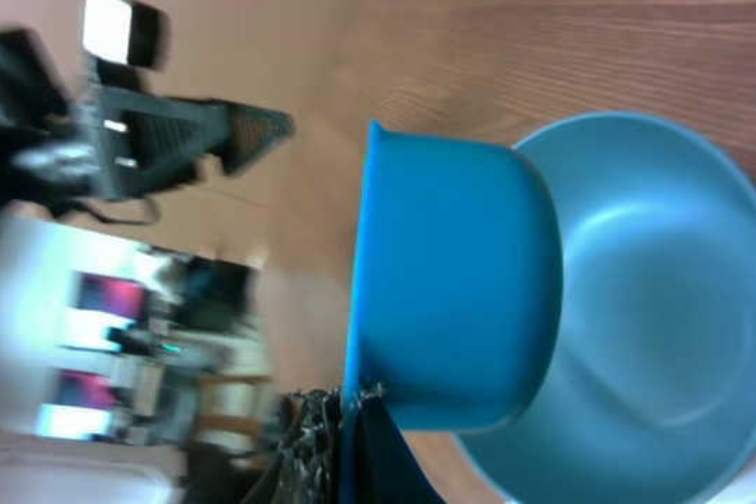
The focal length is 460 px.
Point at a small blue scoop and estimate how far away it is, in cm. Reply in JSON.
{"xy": [458, 276], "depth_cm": 10.0}
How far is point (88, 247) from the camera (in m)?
2.833
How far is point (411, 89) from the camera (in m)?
0.567
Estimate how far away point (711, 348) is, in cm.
20.1
